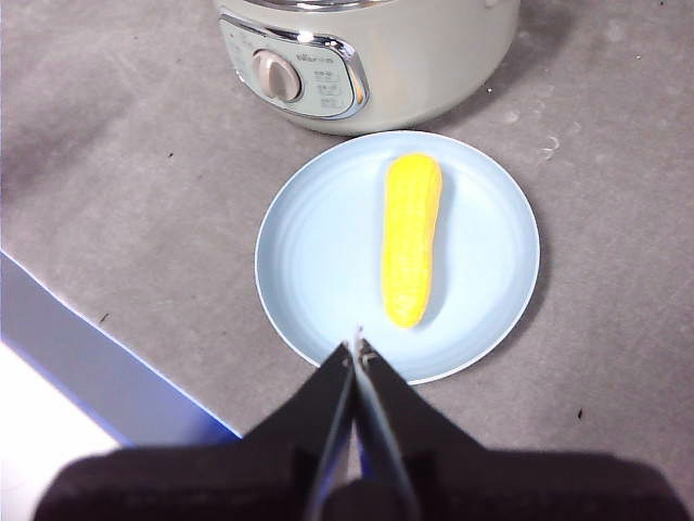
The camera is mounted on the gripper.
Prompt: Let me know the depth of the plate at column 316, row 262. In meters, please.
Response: 0.37

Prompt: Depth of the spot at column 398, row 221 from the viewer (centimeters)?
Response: 33

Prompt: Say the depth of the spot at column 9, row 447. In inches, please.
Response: 14

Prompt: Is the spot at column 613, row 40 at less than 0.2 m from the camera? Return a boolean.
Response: False

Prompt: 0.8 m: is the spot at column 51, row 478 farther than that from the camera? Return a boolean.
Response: False

